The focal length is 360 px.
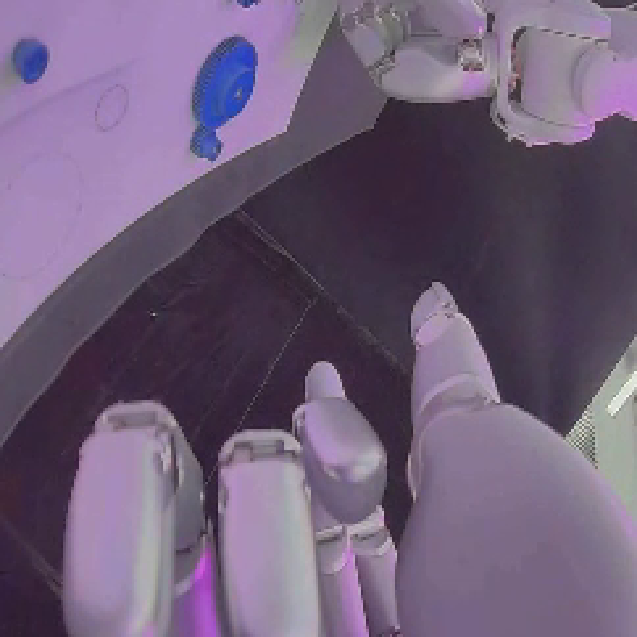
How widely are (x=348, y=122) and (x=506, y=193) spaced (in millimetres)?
516

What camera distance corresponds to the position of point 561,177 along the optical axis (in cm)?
83.3

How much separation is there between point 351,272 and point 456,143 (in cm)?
44.6

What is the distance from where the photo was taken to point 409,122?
0.897 metres

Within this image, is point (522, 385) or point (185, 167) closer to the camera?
point (185, 167)

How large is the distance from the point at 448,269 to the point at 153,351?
83.0 centimetres

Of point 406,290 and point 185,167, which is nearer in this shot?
point 185,167

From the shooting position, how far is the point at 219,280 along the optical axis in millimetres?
1060

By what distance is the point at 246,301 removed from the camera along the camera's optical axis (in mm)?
1069

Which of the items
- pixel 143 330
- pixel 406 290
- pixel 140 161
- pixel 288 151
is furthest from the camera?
pixel 406 290

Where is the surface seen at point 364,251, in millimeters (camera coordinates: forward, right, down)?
(1106, 135, -166)

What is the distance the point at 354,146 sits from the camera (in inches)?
38.73

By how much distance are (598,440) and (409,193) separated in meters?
1.506

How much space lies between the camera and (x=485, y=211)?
3.079 feet

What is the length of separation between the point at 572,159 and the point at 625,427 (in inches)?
73.39

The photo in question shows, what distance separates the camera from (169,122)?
0.258 m

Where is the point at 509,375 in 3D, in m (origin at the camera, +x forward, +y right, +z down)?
(1.093, 0.647, 0.138)

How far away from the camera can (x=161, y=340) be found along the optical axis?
89.3 centimetres

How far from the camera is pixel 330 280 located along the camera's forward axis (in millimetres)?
1176

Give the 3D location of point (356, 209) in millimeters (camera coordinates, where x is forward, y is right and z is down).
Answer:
(1062, 103, -260)

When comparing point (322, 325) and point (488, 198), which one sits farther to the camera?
point (322, 325)

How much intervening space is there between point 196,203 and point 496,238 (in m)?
0.860

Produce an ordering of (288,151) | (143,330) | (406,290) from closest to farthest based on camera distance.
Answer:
1. (288,151)
2. (143,330)
3. (406,290)
